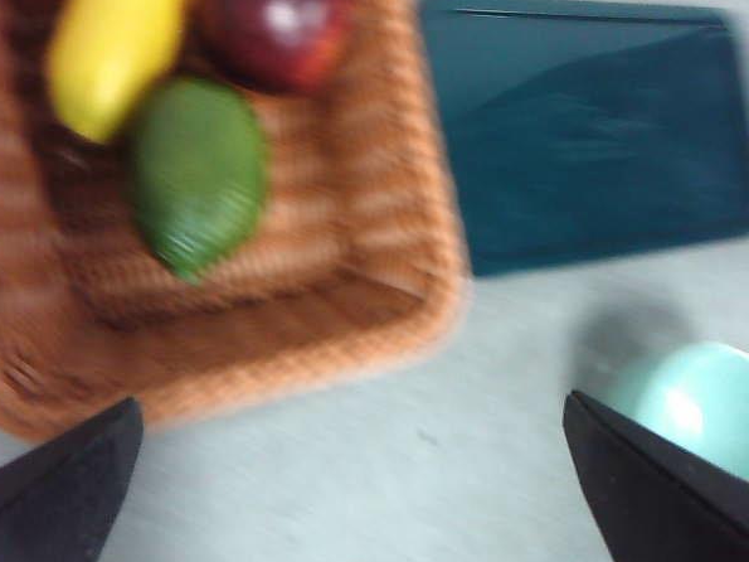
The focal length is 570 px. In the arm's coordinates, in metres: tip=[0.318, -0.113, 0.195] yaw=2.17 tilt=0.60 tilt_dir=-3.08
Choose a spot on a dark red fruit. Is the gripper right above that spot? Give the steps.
Dark red fruit: at (278, 19)
Going straight down, the gripper lands at: (266, 385)
Offset right in the picture ≈ 0.001 m
Offset up in the picture ≈ 0.150 m
Picture right, in the arm's axes = (cos(yaw), sin(yaw)) = (cos(2.17), sin(2.17)) = (-0.564, 0.826)
Picture up, in the arm's axes = (-sin(yaw), cos(yaw)) = (-0.826, -0.564)
Move = offset right × picture right + offset up × picture up = 0.001 × (-0.564, 0.826) + 0.150 × (-0.826, -0.564) = (-0.124, -0.084) m
Target = tip + move = (0.318, -0.113) + (-0.124, -0.084) = (0.194, -0.197) m
Distance to move = √((-0.124)² + (-0.084)²) = 0.150 m
Lined up (within 0.02 m)? 0.150 ≥ 0.02, so no
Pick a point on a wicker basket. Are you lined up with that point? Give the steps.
Wicker basket: at (433, 298)
Going straight down, the gripper lands at: (266, 385)
Offset right in the picture ≈ 0.075 m
Offset up in the picture ≈ 0.037 m
Picture right, in the arm's axes = (cos(yaw), sin(yaw)) = (cos(2.17), sin(2.17)) = (-0.564, 0.826)
Picture up, in the arm's axes = (-sin(yaw), cos(yaw)) = (-0.826, -0.564)
Move = offset right × picture right + offset up × picture up = 0.075 × (-0.564, 0.826) + 0.037 × (-0.826, -0.564) = (-0.073, 0.041) m
Target = tip + move = (0.318, -0.113) + (-0.073, 0.041) = (0.245, -0.072) m
Distance to move = √((-0.073)² + 0.041²) = 0.084 m
Lined up (within 0.02 m)? 0.084 ≥ 0.02, so no
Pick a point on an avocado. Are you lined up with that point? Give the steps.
Avocado: at (199, 175)
Going straight down, the gripper lands at: (266, 385)
Offset right in the picture ≈ -0.029 m
Offset up in the picture ≈ 0.084 m
Picture right, in the arm's axes = (cos(yaw), sin(yaw)) = (cos(2.17), sin(2.17)) = (-0.564, 0.826)
Picture up, in the arm's axes = (-sin(yaw), cos(yaw)) = (-0.826, -0.564)
Move = offset right × picture right + offset up × picture up = -0.029 × (-0.564, 0.826) + 0.084 × (-0.826, -0.564) = (-0.053, -0.071) m
Target = tip + move = (0.318, -0.113) + (-0.053, -0.071) = (0.265, -0.184) m
Distance to move = √((-0.053)² + (-0.071)²) = 0.089 m
Lined up (within 0.02 m)? 0.089 ≥ 0.02, so no
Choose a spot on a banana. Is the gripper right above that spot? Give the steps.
Banana: at (107, 44)
Going straight down, the gripper lands at: (266, 385)
Offset right in the picture ≈ -0.066 m
Offset up in the picture ≈ 0.138 m
Picture right, in the arm's axes = (cos(yaw), sin(yaw)) = (cos(2.17), sin(2.17)) = (-0.564, 0.826)
Picture up, in the arm's axes = (-sin(yaw), cos(yaw)) = (-0.826, -0.564)
Move = offset right × picture right + offset up × picture up = -0.066 × (-0.564, 0.826) + 0.138 × (-0.826, -0.564) = (-0.077, -0.132) m
Target = tip + move = (0.318, -0.113) + (-0.077, -0.132) = (0.241, -0.245) m
Distance to move = √((-0.077)² + (-0.132)²) = 0.153 m
Lined up (within 0.02 m)? 0.153 ≥ 0.02, so no
